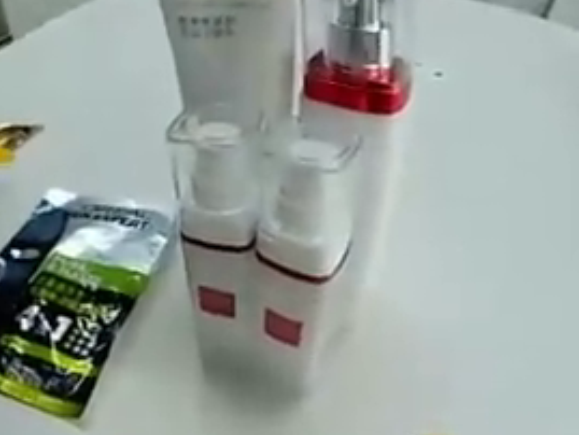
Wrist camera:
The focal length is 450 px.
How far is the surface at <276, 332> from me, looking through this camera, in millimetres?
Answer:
169
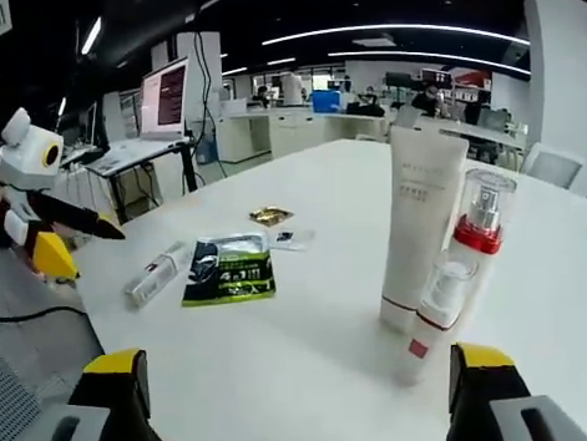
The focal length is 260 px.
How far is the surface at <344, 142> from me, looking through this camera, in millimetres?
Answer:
1137
